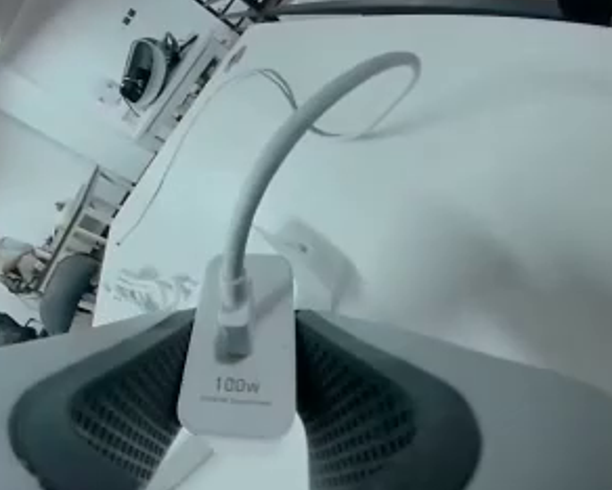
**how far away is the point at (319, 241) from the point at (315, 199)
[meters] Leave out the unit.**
0.034

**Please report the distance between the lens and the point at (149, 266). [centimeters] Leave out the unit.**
40.0

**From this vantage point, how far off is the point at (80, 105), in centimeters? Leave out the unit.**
297.1

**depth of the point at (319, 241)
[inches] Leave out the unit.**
8.0

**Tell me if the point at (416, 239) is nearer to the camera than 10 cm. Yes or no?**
No

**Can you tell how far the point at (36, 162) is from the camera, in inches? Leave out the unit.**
119.4

